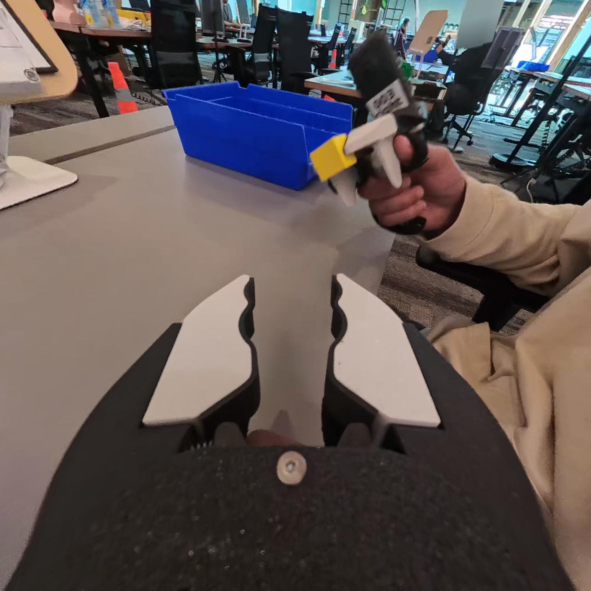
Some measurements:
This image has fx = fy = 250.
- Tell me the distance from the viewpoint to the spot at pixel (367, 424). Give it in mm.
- About 65 millimeters.
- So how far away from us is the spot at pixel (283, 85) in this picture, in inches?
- About 75.4 inches.
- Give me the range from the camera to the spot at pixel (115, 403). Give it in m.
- About 0.065 meters from the camera.
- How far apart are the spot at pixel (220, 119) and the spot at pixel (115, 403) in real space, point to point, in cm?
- That's roughly 47.7 centimeters.
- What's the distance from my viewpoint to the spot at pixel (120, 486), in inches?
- That's 2.0 inches.
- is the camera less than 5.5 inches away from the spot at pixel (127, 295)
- No
